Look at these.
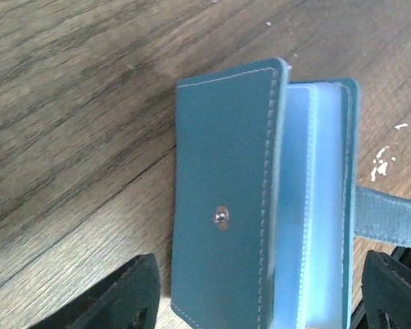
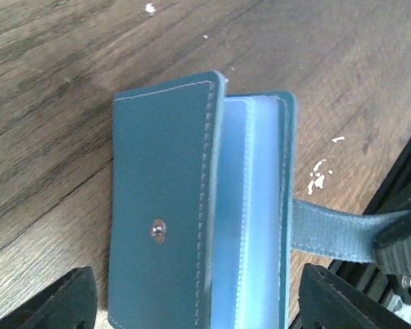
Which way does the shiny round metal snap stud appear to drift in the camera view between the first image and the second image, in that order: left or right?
Left

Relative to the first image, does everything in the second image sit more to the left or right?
Left

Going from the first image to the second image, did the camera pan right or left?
Right

